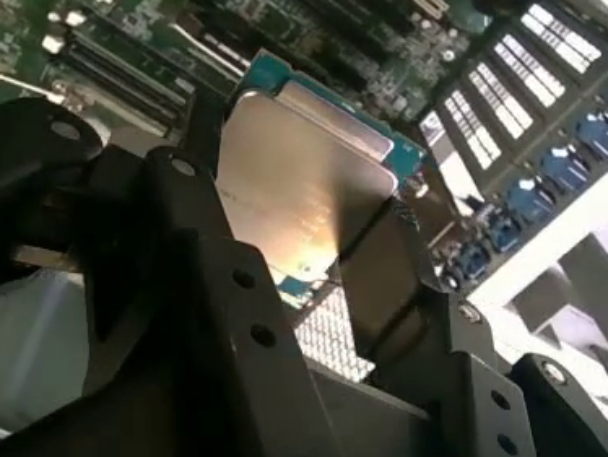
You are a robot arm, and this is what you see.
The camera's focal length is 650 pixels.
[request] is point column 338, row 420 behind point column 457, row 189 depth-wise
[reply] No
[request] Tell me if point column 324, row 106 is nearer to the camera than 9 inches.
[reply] Yes
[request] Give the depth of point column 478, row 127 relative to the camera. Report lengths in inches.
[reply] Around 13.3 inches
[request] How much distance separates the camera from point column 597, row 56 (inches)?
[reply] Around 11.3 inches
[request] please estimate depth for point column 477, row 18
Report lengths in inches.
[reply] Around 14.4 inches
